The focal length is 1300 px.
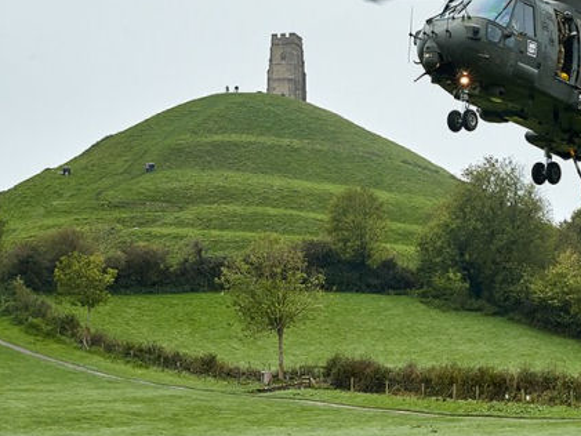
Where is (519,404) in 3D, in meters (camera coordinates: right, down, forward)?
(11.56, 9.44, 65.27)

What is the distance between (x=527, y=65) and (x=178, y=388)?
54.1 meters

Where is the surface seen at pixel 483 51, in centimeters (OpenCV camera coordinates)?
(416, -358, 2763)

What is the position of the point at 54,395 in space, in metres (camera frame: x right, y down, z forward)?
(-12.89, 9.69, 72.89)

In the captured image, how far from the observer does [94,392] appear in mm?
74380

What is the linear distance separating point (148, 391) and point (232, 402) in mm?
7830

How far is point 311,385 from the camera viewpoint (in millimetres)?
80070

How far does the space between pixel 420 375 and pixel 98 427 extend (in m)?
22.4

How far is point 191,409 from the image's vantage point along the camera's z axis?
214ft

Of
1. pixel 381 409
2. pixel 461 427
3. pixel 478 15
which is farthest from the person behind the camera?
pixel 381 409

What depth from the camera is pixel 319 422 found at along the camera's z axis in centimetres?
5947

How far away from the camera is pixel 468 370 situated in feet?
234

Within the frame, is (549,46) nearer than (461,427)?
Yes

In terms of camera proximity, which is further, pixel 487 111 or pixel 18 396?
pixel 18 396

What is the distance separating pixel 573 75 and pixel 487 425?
28677 millimetres

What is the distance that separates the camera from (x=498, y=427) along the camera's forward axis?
5465 cm

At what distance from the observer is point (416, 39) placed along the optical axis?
93.5ft

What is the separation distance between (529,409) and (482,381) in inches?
251

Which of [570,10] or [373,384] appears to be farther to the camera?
[373,384]

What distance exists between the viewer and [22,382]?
266 ft

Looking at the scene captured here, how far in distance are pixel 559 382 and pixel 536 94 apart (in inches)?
1550

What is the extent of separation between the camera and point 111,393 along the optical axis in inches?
2891

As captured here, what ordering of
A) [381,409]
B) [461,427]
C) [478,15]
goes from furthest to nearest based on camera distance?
[381,409] > [461,427] > [478,15]
